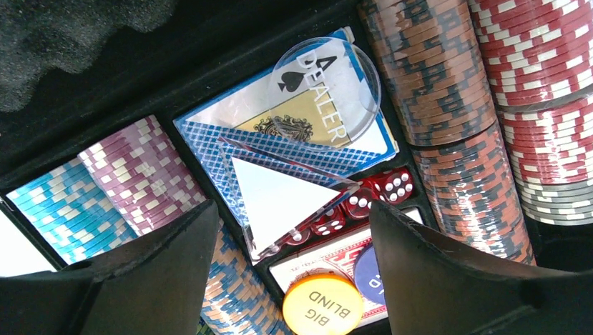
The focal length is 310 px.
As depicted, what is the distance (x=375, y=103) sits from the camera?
0.462 ft

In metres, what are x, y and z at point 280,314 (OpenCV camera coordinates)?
(-0.010, 0.089, 0.185)

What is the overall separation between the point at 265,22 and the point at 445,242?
0.337 ft

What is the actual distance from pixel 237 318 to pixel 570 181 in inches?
6.88

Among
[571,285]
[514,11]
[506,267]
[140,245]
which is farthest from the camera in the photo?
[514,11]

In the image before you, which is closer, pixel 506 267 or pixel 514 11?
pixel 506 267

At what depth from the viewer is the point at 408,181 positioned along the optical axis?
159 mm

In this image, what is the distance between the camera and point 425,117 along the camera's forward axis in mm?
131

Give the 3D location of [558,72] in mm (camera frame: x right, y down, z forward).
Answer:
(103, -37, 120)

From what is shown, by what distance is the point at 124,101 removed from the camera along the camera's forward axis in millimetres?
134

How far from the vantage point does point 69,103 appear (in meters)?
0.132

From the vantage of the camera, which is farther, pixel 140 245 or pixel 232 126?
pixel 232 126

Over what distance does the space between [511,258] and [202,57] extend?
17.2 centimetres

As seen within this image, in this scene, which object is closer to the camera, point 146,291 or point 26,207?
point 146,291

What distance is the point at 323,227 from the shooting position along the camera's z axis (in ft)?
0.537

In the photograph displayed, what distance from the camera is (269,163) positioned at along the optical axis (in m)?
0.150

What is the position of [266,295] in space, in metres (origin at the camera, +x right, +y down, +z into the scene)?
(-0.018, 0.075, 0.179)

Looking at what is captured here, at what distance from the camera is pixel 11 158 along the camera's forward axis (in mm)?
142

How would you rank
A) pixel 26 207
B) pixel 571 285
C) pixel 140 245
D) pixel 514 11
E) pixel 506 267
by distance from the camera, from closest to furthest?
pixel 571 285
pixel 506 267
pixel 140 245
pixel 514 11
pixel 26 207

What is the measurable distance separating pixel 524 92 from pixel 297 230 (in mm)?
121

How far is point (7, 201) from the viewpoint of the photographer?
0.155 meters

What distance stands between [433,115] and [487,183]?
41 mm

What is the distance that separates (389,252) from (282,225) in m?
0.060
